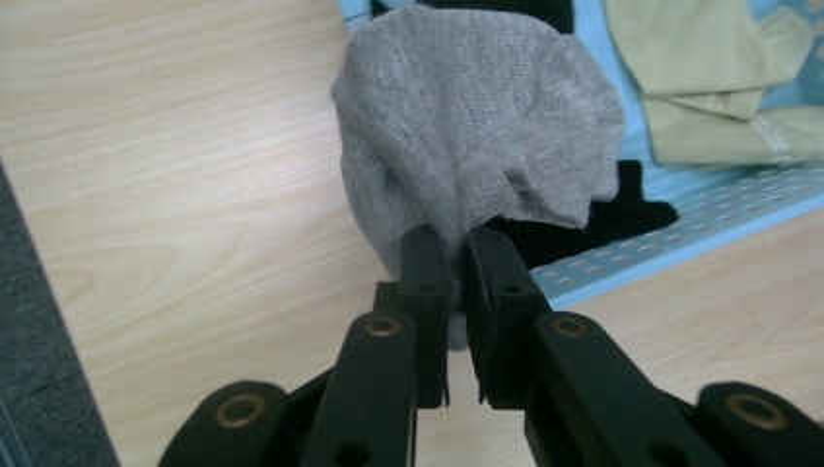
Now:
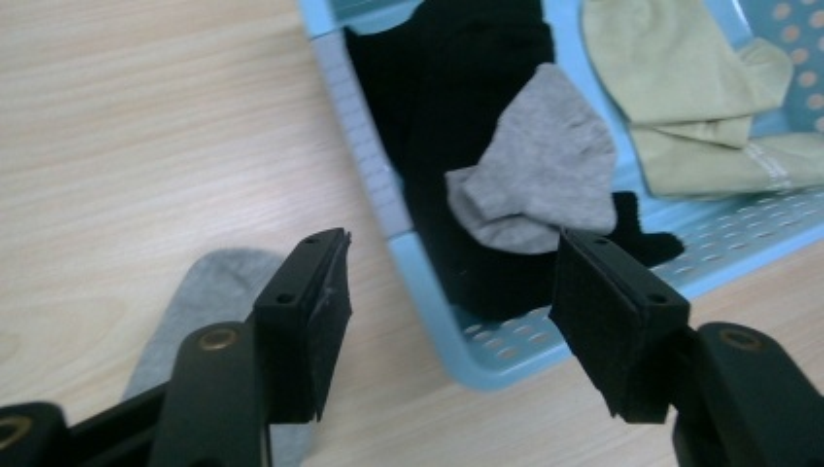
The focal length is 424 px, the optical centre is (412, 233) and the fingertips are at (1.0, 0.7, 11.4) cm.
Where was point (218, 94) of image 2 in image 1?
[255, 59]
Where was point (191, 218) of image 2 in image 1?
[233, 175]
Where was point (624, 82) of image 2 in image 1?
[641, 52]
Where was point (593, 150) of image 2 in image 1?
[603, 121]
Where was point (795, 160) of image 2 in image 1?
[798, 135]
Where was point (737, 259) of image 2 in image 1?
[724, 229]
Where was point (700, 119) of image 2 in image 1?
[712, 91]
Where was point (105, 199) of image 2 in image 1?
[157, 156]
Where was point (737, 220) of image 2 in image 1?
[735, 191]
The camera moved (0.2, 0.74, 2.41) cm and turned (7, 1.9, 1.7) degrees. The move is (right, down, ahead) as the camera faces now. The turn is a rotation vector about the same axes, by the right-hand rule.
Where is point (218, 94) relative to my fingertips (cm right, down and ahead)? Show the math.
Match in image 1: (255, 59)
Lens distortion: small
With the camera's turn undone = (255, 59) rotated by (-7, -1.9, -1.7) degrees = (241, 120)
Disparity in y = 120 − 94 = 26 px
Pixels from centre = 120 − 233 = -113 px
Depth = (focal length × move down − pixels from centre × move ahead) ÷ disparity = (424 × 0.74 − (-113) × 2.41) ÷ 26 = (313.76 − (-272.33)) ÷ 26 = 586.09 ÷ 26 = 22.5 cm
Right of the camera ≈ -10.4 cm
Down from the camera ≈ -7.5 cm
From the fingertips = (right, down, depth) − fingertips = (-10.4, -7.5, 22.5) − (1.0, 0.7, 11.4) = (-11.4, -8.2, 11.1) cm
If I closed now, would that point be between the fingertips? no
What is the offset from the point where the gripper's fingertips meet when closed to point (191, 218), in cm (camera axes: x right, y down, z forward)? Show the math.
Match in image 1: (233, 175)
Lens distortion: small
With the camera's turn undone = (233, 175) rotated by (-7, -1.9, -1.7) degrees = (217, 232)
Disparity in x = 217 − 191 = 26 px
Pixels from centre = 217 − 412 = -195 px
Depth = (focal length × move right − pixels from centre × move ahead) ÷ disparity = (424 × 0.2 − (-195) × 2.41) ÷ 26 = (84.8 − (-469.95)) ÷ 26 = 554.75 ÷ 26 = 21.3 cm
Right of the camera = (x − centre x) × depth ÷ focal length = (191 − 412) × 21.3 ÷ 424 = -11.1 cm
Down from the camera = (y − centre y) × depth ÷ focal length = (218 − 233) × 21.3 ÷ 424 = -0.8 cm
From the fingertips = (right, down, depth) − fingertips = (-11.1, -0.8, 21.3) − (1.0, 0.7, 11.4) = (-12.1, -1.5, 9.9) cm
If I closed now, would that point be between the fingertips? no
